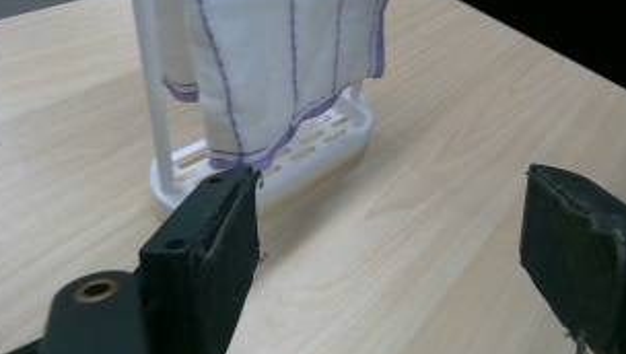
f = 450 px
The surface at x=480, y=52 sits forty-six centimetres from the camera.
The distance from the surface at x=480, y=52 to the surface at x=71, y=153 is thirty-nine centimetres.
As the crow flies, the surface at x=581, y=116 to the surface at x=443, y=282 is twenty-six centimetres.
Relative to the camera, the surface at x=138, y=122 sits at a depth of thirty-three centimetres.
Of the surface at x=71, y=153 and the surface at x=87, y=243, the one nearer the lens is the surface at x=87, y=243.
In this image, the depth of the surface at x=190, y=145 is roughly thirty centimetres.
